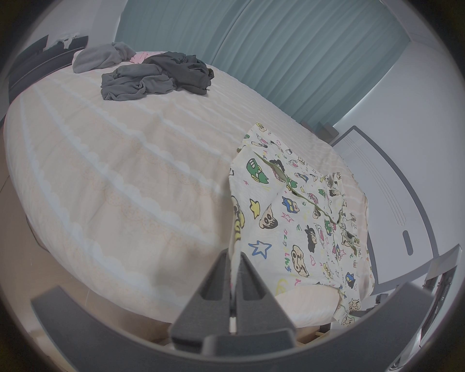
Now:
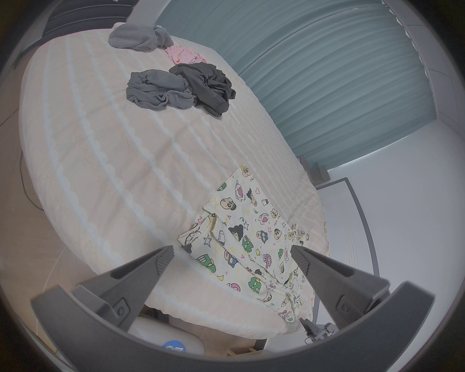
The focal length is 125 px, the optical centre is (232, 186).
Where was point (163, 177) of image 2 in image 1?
[159, 150]
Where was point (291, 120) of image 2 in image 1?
[278, 90]
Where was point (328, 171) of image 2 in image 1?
[334, 126]
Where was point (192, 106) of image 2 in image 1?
[172, 90]
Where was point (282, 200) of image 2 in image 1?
[304, 160]
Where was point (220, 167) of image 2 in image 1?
[225, 133]
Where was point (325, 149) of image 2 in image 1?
[322, 105]
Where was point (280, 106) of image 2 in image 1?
[262, 79]
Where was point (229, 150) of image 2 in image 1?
[227, 118]
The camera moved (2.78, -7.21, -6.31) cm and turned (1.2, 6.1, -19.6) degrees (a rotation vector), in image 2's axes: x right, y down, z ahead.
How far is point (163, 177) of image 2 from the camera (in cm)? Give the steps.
Match in image 1: (159, 150)
Lens distortion: too large to triangulate
Estimated depth ≈ 22.9 cm
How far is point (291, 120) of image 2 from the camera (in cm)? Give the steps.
Match in image 1: (278, 90)
Lens distortion: too large to triangulate
Estimated depth ≈ 134.3 cm
